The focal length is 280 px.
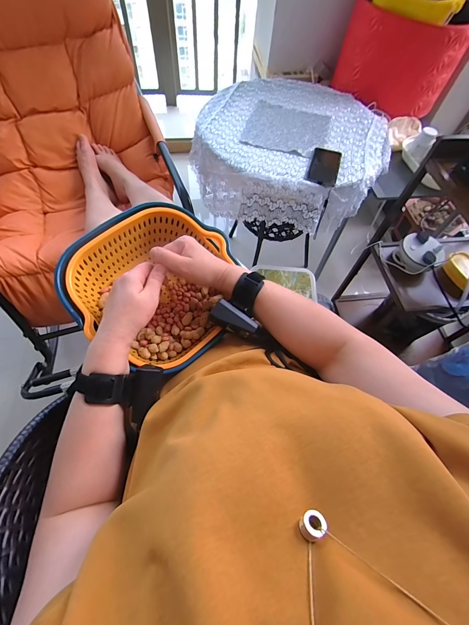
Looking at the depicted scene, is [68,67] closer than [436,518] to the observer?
No

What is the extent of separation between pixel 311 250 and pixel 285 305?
3.304ft

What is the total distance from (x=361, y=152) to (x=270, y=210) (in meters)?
0.327

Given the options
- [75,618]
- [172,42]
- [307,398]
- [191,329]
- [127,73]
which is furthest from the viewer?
[172,42]

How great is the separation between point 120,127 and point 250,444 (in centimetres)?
111.0

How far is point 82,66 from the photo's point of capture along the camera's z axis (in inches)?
36.47

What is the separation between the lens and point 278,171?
73.6 cm

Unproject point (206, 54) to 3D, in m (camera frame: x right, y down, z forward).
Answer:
(-0.179, -1.667, 1.837)

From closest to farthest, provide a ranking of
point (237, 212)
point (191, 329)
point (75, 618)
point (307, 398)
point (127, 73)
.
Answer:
point (75, 618)
point (307, 398)
point (191, 329)
point (237, 212)
point (127, 73)

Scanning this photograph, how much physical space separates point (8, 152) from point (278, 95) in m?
0.906

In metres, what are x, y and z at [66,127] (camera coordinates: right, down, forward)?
(-0.553, -0.610, 0.937)

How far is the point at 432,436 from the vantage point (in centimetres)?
22.6

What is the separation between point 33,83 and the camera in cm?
90.4

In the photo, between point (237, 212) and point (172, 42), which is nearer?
point (237, 212)

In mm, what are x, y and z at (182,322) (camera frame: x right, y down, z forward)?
(-89, 17, 493)

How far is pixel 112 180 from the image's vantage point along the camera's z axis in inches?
37.85

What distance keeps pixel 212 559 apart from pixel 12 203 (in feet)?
3.687

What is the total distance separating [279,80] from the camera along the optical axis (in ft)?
3.363

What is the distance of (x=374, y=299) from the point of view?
1290 millimetres

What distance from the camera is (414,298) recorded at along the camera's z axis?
2.883 feet

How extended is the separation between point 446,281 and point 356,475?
998mm

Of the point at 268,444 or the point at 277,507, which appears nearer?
the point at 277,507

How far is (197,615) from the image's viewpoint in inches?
5.49
